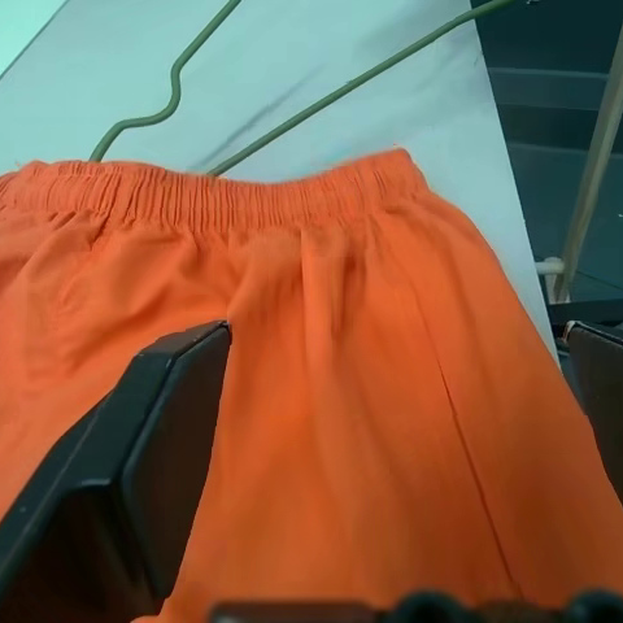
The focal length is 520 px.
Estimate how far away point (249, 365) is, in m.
0.196
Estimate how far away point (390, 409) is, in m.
0.184
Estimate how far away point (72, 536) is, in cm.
5.8
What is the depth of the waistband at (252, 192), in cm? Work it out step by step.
Real span ≈ 20.3 cm
Edges: (3, 201), (426, 186)
Span in the image = √((426 − 3)² + (201 − 186)²) = 423 px
Distance = focal length × real span ÷ span in the image = 520 × 20.3 ÷ 423 = 25.0 cm
